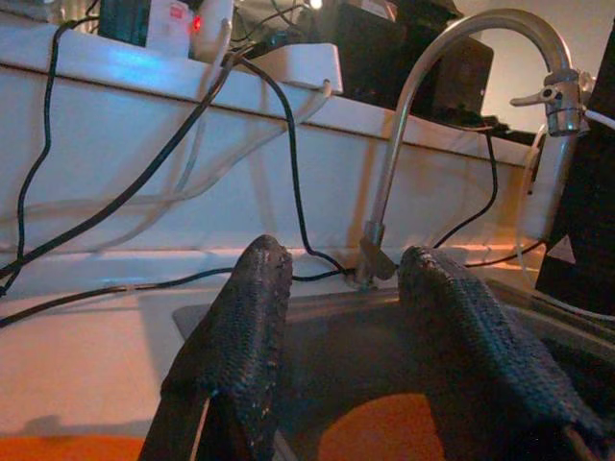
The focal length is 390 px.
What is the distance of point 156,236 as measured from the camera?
0.42 m

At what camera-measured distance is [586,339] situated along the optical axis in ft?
1.71

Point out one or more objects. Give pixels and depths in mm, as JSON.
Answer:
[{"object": "faucet", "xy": [416, 81], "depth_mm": 443}]

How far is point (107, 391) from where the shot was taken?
0.884ft

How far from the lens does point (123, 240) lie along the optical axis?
0.40 metres

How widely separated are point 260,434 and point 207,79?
0.37m

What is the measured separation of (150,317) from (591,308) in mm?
614

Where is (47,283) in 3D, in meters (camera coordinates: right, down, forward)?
(-0.243, 0.044, 0.365)

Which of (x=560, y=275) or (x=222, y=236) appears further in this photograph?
(x=560, y=275)

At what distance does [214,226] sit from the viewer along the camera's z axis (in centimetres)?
45.2

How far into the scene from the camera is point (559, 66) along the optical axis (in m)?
0.34

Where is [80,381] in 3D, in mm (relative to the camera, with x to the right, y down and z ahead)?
(-160, 102, 274)

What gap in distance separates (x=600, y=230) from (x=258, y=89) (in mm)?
508

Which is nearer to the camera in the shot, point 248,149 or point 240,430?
point 240,430

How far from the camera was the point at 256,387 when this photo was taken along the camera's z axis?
60mm

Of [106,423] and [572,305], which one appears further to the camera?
[572,305]

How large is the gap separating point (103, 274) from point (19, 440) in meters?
0.20

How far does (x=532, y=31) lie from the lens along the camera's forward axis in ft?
1.20
